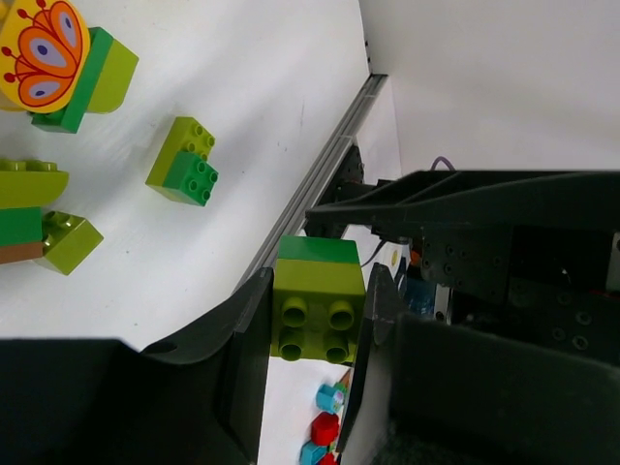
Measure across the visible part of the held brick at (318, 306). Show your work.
True size ≈ 3.6 cm
Edges: (315, 358), (321, 261)
Size in pixels = √((321 - 315)² + (358 - 261)²) = 97 px
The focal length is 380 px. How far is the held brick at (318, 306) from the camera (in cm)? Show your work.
Distance = focal length · true size / size in pixels = 380 · 3.6 / 97 = 14.1 cm
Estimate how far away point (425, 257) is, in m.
0.212
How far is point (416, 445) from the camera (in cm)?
3.7
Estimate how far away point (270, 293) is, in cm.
12.9
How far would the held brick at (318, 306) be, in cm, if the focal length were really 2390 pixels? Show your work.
Distance = focal length · true size / size in pixels = 2390 · 3.6 / 97 = 88.7 cm
